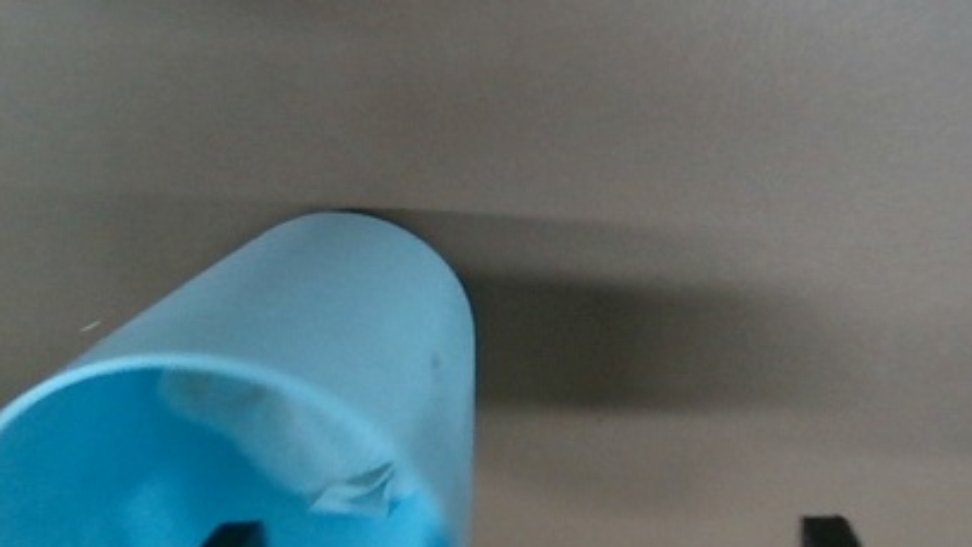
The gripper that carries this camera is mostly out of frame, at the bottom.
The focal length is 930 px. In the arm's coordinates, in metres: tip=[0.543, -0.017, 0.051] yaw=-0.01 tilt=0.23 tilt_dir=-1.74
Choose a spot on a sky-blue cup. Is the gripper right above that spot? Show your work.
Sky-blue cup: pixel (138, 466)
Spot straight below the gripper: (558, 368)
Offset right in the image: about -0.079 m
Offset up in the image: about 0.003 m
Image right, in the arm's axes = (cos(yaw), sin(yaw)) = (cos(-0.01), sin(-0.01)) = (1.000, -0.010)
Image up, in the arm's axes = (-sin(yaw), cos(yaw)) = (0.010, 1.000)
Move = offset right * image right + offset up * image up = -0.079 * (1.000, -0.010) + 0.003 * (0.010, 1.000) = (-0.079, 0.004) m
Goal = tip + move = (0.543, -0.017) + (-0.079, 0.004) = (0.464, -0.013) m
Length of the move = sqrt((-0.079)^2 + 0.004^2) = 0.079 m
Lined up (within 0.02 m)? 0.079 >= 0.02, so no
